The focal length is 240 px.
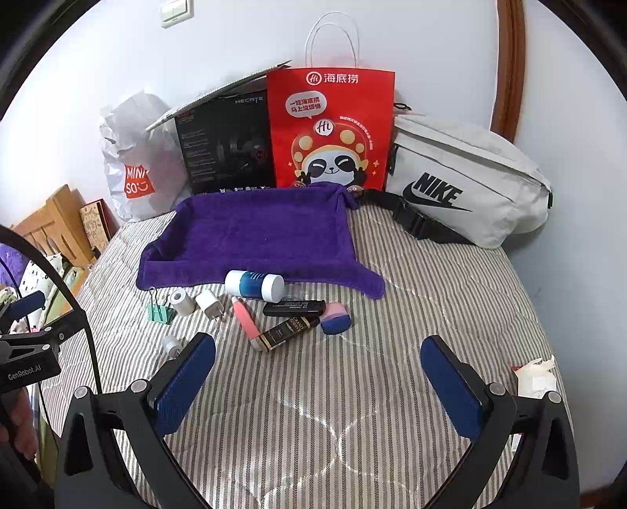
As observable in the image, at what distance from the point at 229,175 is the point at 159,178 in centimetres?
16.4

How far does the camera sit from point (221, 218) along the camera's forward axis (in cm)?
45.3

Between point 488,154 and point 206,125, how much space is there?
0.53m

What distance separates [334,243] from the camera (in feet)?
1.28

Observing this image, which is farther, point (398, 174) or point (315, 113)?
point (398, 174)

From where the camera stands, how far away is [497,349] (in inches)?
9.77

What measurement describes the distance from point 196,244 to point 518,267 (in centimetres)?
72.6

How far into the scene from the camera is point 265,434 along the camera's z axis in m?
0.20

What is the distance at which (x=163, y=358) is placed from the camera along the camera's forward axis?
253mm

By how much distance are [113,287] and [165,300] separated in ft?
0.51

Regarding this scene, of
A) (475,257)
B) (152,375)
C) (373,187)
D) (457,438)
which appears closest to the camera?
(457,438)

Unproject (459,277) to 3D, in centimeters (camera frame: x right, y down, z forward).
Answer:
(22.7, 1.9, 34.0)

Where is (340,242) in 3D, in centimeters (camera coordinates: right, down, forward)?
(3.4, -3.6, 36.7)

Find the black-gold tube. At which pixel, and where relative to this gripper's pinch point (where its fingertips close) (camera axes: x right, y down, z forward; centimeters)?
(288, 333), offset (-3.6, 4.2, 14.1)

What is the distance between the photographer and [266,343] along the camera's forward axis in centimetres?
25.6

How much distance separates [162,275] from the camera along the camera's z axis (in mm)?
328

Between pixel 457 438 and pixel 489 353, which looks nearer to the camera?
pixel 457 438

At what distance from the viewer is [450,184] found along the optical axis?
36.4 cm
